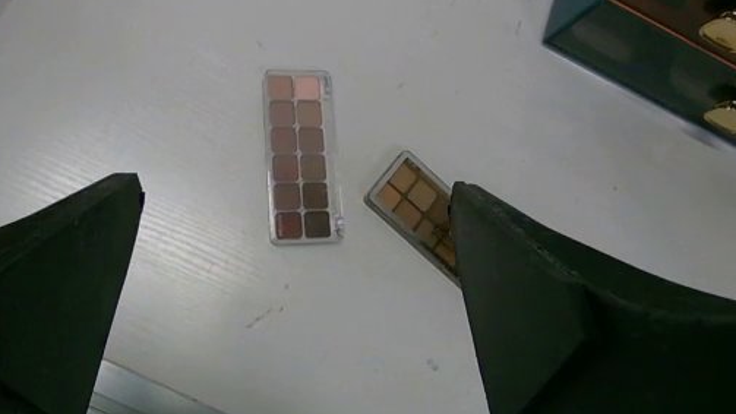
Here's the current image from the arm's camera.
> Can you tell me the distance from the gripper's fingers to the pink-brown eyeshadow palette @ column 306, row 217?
My estimate: 0.266 m.
